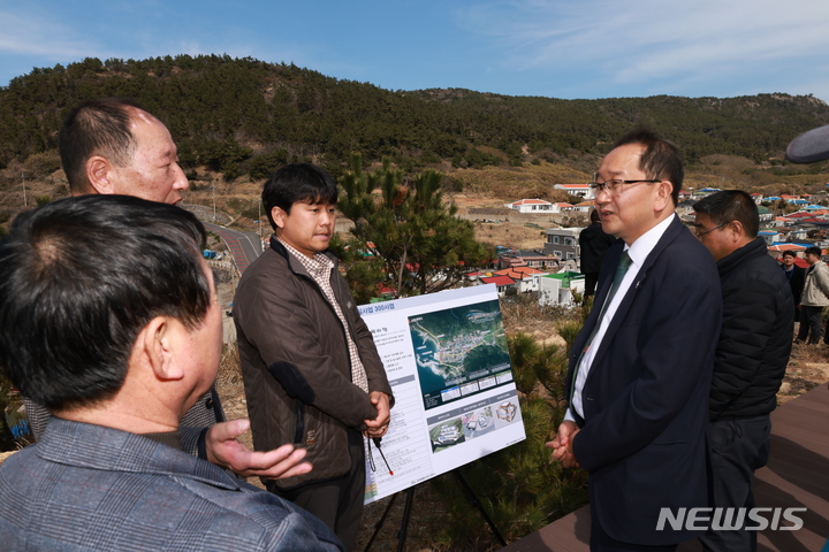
The vector from the suit jacket at (652, 390) to the eyeglasses at (613, 184) has a length of 46.0 cm.
A string stretched from the aerial photo on board at (459, 352) to the gray jacket at (303, 362) would measure 59.8 cm.
Seen from the camera, the gray jacket at (303, 362) lies at a depth of 116.3 cm.
